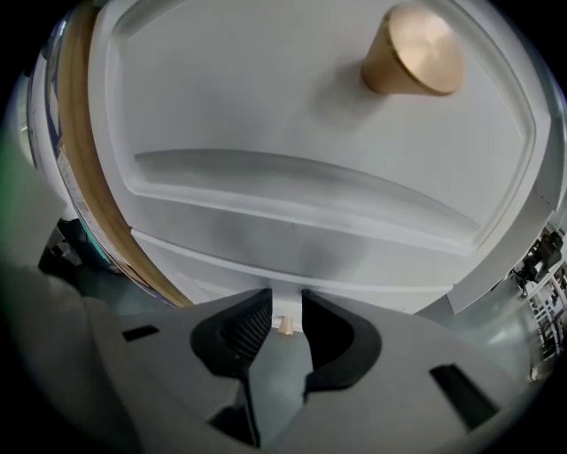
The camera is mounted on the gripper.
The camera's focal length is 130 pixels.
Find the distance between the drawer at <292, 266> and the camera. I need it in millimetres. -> That's 83mm.
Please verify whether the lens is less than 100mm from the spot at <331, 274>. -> yes
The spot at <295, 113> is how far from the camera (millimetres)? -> Roughly 35mm.
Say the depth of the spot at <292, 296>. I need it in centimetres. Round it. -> About 11cm.
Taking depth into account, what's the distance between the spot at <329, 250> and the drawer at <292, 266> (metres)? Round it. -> ~0.03m
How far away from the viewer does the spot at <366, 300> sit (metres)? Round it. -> Close to 0.11m.
